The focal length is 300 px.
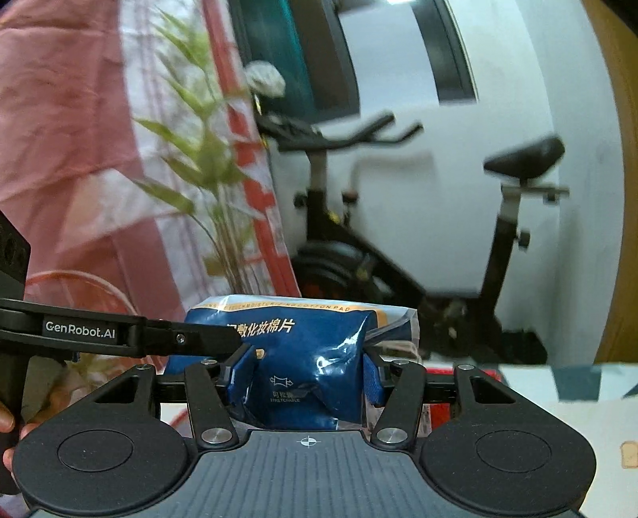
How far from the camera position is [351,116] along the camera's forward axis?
1107 millimetres

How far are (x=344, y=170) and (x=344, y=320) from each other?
106.1 centimetres

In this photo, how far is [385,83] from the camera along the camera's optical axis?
97.6 centimetres

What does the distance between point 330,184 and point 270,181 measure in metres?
0.283

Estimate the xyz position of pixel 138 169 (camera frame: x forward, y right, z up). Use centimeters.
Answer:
(50.2, -33.6, 21.8)

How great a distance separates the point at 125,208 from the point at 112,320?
485 millimetres

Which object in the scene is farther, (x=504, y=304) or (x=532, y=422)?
(x=504, y=304)

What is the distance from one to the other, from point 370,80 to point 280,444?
1297 millimetres

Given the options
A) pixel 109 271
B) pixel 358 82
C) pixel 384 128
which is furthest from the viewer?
pixel 358 82

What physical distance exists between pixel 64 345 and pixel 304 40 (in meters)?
1.525

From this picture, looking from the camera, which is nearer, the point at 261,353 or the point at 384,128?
the point at 261,353

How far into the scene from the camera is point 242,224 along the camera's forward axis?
755 mm

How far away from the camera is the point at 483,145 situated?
0.794 metres

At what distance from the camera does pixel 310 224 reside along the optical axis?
95.0 centimetres

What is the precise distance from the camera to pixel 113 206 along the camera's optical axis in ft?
1.529

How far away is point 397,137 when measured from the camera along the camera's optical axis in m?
0.883

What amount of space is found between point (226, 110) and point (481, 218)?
873mm

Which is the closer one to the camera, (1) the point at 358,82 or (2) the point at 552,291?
(2) the point at 552,291

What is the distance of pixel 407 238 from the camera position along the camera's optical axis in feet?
3.501

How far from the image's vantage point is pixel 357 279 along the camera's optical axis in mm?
912

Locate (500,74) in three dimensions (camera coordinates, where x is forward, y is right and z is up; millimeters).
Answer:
(645, 637, 669)

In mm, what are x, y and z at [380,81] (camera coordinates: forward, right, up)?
(985, 297, 793)

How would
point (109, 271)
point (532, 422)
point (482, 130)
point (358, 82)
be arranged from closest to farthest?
point (532, 422) < point (109, 271) < point (482, 130) < point (358, 82)
